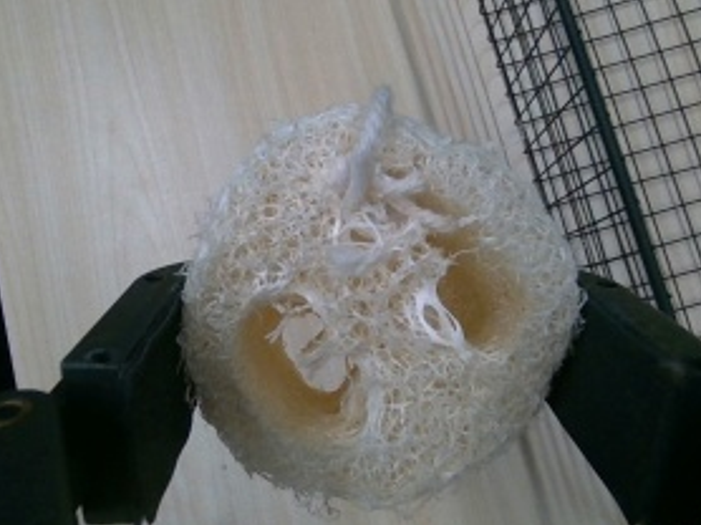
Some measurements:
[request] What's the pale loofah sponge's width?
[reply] around 5.0 centimeters
